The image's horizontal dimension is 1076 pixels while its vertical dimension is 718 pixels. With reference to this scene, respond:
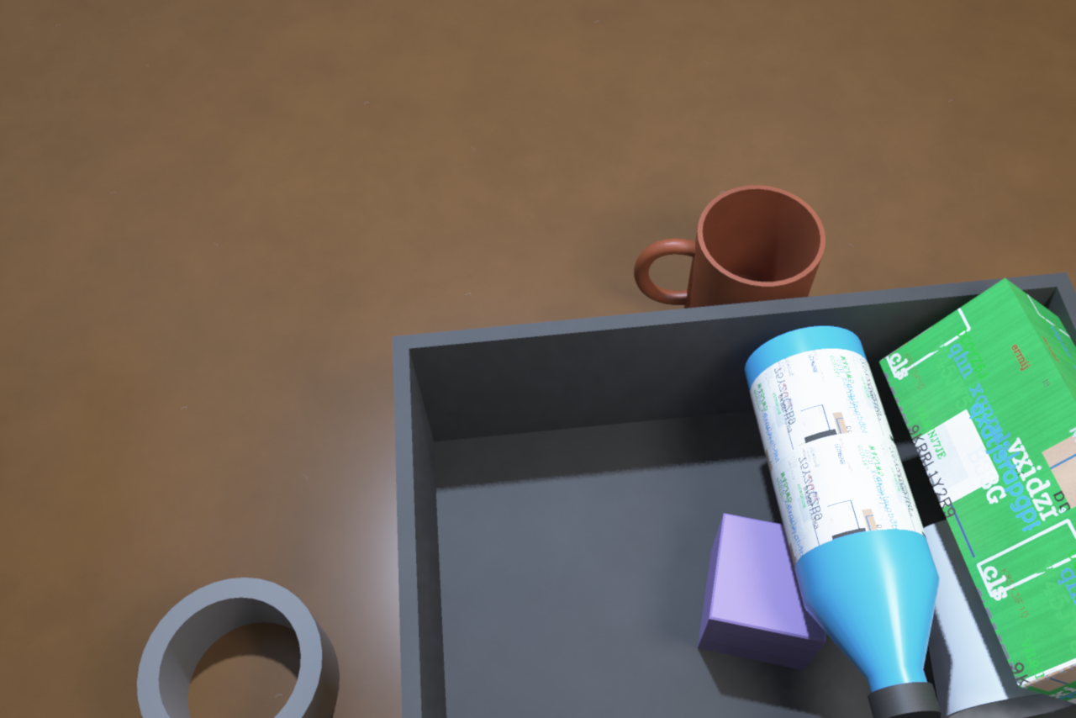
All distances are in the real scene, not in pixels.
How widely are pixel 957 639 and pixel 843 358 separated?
157mm

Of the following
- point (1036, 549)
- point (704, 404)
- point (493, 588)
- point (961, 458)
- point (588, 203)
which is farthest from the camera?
point (588, 203)

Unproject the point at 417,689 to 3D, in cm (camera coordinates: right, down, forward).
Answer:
(-5.5, 15.1, 46.5)

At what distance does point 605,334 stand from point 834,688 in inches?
9.38

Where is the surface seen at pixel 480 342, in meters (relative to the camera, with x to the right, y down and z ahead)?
(-0.032, -0.009, 0.560)

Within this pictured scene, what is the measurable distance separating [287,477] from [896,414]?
1.300 feet

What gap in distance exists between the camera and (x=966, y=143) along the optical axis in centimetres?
77.8

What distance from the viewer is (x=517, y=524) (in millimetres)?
628

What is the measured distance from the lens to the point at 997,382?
0.519 metres

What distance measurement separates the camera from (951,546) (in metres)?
0.552

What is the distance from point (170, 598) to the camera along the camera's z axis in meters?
0.614

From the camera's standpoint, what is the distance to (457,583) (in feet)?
2.001

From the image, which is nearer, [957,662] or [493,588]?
[957,662]

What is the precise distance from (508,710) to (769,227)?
34.4 centimetres

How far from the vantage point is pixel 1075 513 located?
1.532ft

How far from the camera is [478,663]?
0.585m

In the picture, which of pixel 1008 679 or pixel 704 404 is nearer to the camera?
pixel 1008 679

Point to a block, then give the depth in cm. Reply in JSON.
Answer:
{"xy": [756, 597], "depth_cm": 53.9}
